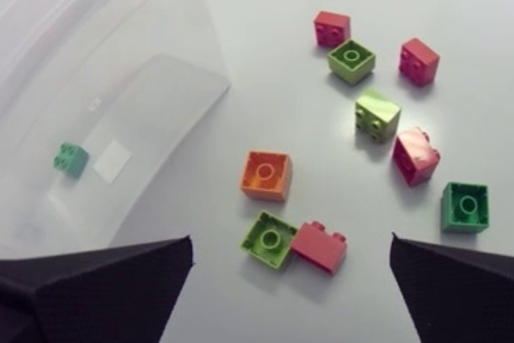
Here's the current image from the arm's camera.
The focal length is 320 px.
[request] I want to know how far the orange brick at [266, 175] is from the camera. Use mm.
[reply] 242
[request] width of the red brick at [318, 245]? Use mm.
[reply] 21
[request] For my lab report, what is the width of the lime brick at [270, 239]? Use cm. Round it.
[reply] 3
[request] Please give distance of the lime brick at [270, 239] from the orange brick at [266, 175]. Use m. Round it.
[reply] 0.05
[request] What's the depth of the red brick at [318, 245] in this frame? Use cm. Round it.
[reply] 19
